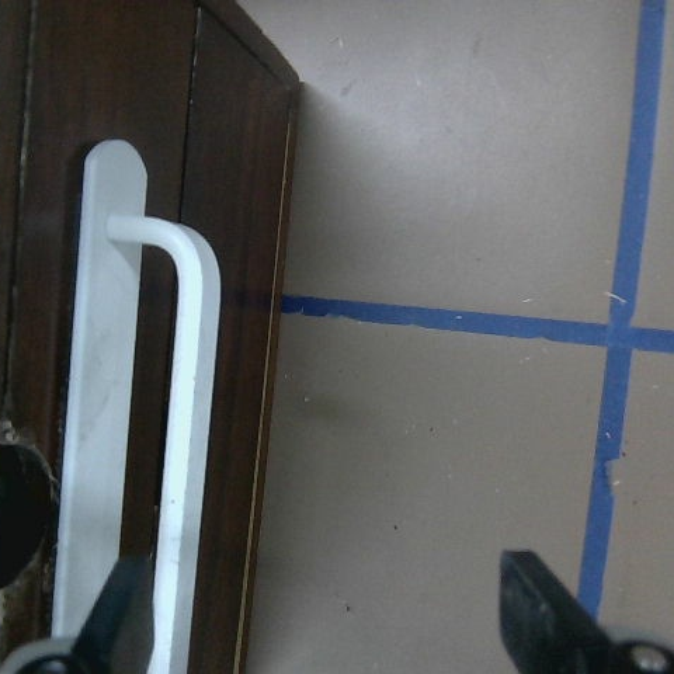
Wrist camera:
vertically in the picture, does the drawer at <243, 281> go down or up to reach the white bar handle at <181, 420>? down
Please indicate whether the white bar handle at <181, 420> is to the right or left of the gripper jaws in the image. left
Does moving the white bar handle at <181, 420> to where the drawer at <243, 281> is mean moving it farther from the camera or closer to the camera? farther
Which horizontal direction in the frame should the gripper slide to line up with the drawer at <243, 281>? left
